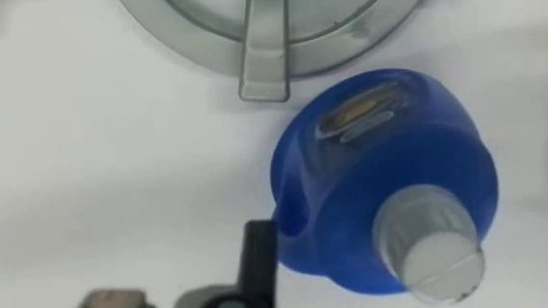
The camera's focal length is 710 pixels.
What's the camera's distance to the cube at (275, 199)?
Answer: not found
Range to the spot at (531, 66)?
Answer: 27.3 cm
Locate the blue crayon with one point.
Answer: no blue crayon in this image
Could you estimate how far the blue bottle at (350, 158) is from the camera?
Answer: 19.3 cm
